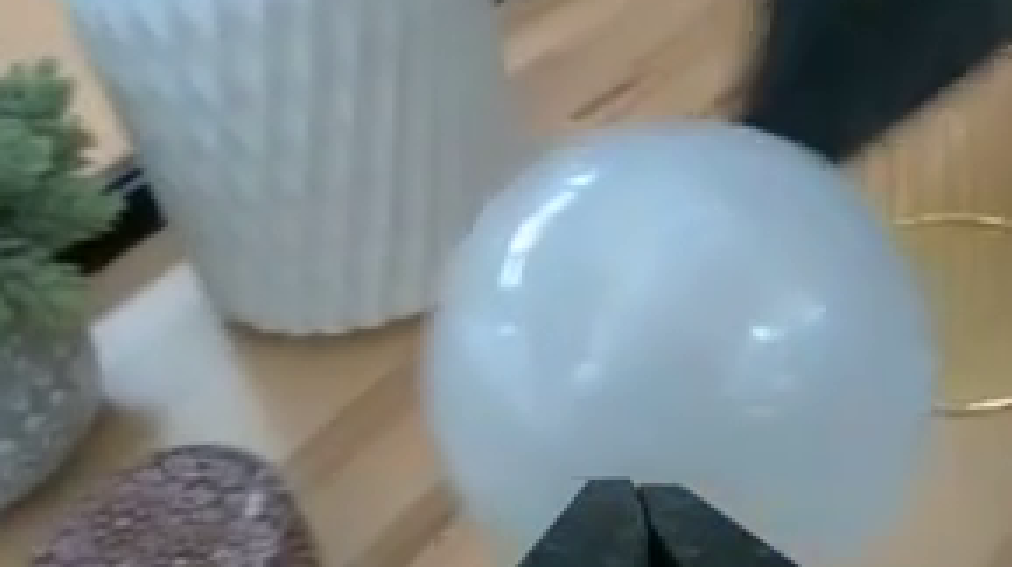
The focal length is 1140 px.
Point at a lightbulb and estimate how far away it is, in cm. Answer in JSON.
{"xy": [681, 341], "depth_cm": 12.0}
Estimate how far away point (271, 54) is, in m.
0.285
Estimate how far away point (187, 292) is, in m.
0.390
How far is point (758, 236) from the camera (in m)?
0.122
